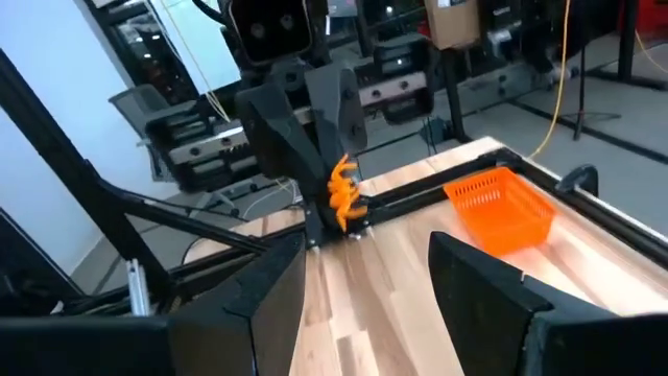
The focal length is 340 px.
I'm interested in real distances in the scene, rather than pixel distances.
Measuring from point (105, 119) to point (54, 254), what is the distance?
3.713 ft

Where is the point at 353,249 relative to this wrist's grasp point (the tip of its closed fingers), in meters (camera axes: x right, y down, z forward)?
(0.013, 0.093, 0.507)

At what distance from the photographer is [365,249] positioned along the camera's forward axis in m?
0.605

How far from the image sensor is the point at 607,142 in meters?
2.029

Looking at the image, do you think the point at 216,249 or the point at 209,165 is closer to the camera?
the point at 209,165

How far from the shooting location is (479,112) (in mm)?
2987

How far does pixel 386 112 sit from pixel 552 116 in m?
2.797

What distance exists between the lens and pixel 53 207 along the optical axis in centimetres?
249.9

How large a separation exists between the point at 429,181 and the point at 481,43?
5.820ft

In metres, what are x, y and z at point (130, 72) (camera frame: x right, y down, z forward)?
(-1.990, -1.093, 3.181)

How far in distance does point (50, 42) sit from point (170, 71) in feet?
2.955

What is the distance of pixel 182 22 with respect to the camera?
2632 mm

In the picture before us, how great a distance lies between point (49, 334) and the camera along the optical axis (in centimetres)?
3.4

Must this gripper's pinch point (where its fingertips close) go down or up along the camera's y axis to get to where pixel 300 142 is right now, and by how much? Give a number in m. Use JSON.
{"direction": "up", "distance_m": 0.042}

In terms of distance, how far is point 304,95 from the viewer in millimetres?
212

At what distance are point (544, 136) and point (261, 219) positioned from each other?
225.1 centimetres

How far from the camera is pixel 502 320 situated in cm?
6.6

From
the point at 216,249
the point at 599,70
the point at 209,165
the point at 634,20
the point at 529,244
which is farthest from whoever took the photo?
the point at 599,70

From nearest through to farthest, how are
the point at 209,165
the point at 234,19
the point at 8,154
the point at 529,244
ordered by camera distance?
the point at 234,19, the point at 209,165, the point at 529,244, the point at 8,154

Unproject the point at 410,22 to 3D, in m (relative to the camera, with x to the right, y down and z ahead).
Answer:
(0.690, -1.621, 3.302)

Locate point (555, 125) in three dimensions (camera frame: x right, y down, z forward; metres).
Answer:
(1.534, -0.440, 2.388)

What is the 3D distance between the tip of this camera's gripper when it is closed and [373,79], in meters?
0.146

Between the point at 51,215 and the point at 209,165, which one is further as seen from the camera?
the point at 51,215

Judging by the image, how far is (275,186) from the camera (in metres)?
3.012

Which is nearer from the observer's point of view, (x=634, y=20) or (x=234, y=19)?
(x=234, y=19)

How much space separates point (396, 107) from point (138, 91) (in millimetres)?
2975

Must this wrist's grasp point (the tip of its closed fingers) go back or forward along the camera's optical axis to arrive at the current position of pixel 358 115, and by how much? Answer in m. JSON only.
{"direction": "forward", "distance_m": 0.101}
